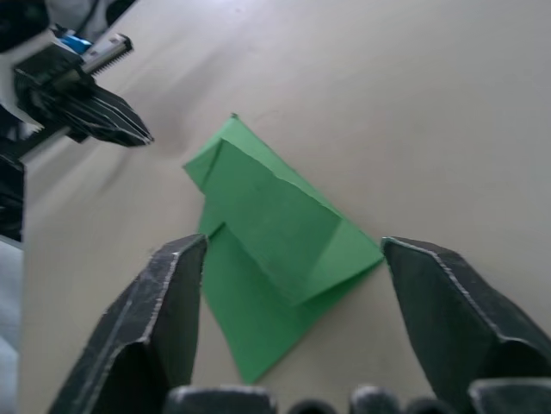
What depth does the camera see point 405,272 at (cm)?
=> 8.9 centimeters.
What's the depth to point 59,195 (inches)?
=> 12.0 inches.
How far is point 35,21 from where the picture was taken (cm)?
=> 21.8 centimeters.
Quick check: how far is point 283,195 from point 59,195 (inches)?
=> 9.9 inches.
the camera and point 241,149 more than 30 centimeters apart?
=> No.
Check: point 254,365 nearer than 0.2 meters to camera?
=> Yes.
